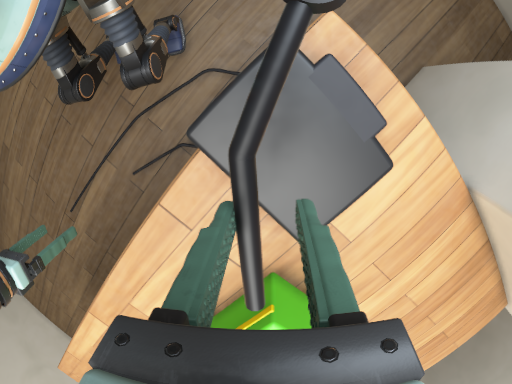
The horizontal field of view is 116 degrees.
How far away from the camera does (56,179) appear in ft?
4.11

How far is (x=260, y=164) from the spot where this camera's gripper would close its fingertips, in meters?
0.15

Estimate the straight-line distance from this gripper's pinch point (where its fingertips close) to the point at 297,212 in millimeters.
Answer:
23

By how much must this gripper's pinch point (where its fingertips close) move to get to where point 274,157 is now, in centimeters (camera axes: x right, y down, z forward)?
(1.6, -5.6, 14.4)

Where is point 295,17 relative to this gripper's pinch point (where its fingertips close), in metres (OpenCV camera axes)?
(0.013, -0.102, -0.061)

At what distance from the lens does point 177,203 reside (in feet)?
1.45

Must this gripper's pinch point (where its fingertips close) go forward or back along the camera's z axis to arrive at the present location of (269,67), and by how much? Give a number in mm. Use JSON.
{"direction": "back", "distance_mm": 50}

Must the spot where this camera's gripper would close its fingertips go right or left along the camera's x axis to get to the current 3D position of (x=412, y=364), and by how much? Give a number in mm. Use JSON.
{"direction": "right", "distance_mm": 29}

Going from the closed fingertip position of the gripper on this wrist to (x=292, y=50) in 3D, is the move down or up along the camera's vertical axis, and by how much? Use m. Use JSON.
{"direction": "up", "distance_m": 0.086}

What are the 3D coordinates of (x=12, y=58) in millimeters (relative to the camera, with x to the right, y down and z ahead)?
(-430, -236, 250)

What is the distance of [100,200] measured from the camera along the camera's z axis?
1285 mm

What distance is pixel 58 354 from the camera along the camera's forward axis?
169.1cm

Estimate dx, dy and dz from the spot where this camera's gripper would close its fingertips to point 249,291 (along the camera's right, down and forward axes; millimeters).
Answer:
(-12, 59, 6)

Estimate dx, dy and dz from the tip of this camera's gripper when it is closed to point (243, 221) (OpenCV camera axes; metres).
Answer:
(-0.014, 0.005, -0.016)

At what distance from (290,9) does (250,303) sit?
0.19 m

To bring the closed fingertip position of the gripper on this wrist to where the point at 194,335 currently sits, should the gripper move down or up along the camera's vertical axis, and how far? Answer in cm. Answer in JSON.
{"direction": "down", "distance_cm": 2.3}

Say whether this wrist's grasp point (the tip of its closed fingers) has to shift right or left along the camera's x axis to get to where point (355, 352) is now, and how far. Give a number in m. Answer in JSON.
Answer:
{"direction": "right", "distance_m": 0.016}

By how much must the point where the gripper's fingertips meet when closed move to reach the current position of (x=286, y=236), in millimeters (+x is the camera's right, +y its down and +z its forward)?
(49, 68, 287)
